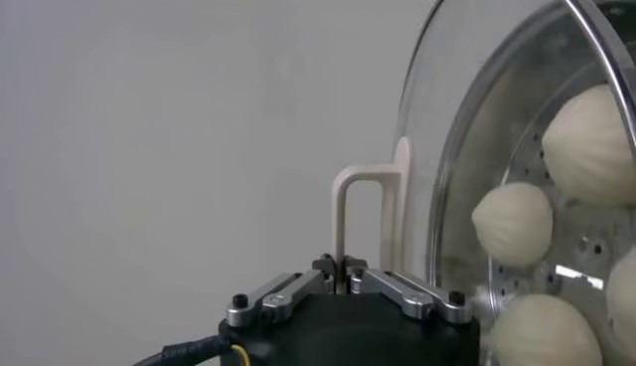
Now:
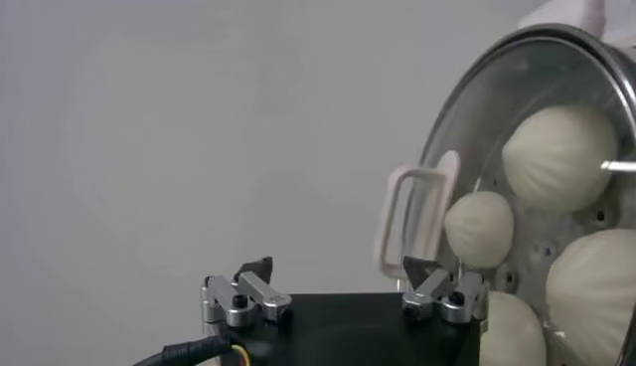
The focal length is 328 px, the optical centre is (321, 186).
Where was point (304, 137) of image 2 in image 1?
[319, 132]
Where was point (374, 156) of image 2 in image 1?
[392, 149]
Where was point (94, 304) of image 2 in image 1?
[114, 306]
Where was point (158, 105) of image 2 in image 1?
[169, 105]
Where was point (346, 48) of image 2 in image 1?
[360, 37]
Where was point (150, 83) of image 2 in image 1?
[161, 82]
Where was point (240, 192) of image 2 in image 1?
[255, 190]
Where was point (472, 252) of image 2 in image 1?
[505, 249]
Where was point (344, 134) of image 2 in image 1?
[360, 127]
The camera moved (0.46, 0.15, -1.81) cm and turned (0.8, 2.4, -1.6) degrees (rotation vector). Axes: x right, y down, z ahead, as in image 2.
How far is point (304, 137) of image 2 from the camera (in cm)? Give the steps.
Match in image 1: (319, 132)
Lens distortion: small
Corrected for the turn = (319, 132) rotated by (-0.8, -2.4, 1.6) degrees = (307, 136)
Parallax in x = 307 - 304 = 3 px, too small to triangulate
Estimated depth ≈ 55.2 cm
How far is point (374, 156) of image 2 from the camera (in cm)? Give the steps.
Match in image 1: (392, 149)
Lens distortion: small
Corrected for the turn = (392, 149) rotated by (-0.8, -2.4, 1.6) degrees = (379, 156)
Parallax in x = 379 - 374 = 5 px, too small to triangulate
Estimated depth ≈ 56.1 cm
